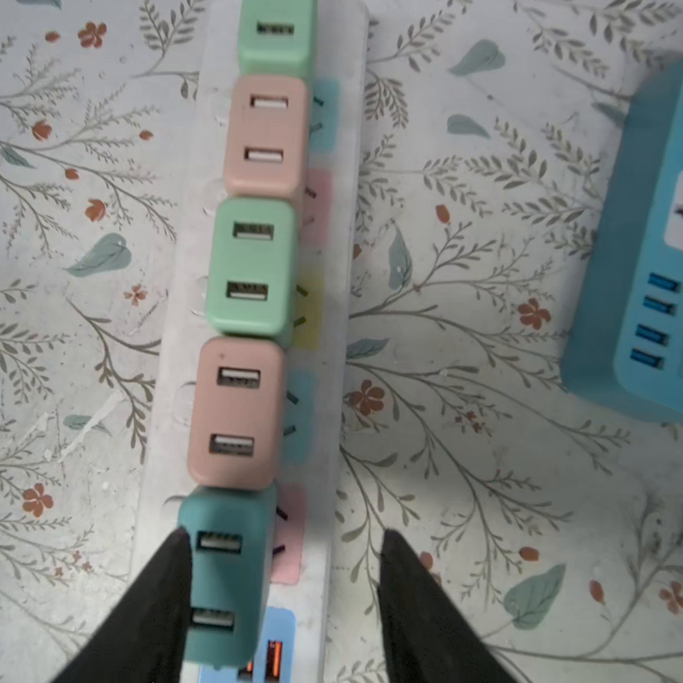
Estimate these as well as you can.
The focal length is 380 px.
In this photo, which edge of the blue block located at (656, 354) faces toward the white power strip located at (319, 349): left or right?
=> left
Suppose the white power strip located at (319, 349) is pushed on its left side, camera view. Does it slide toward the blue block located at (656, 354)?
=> yes
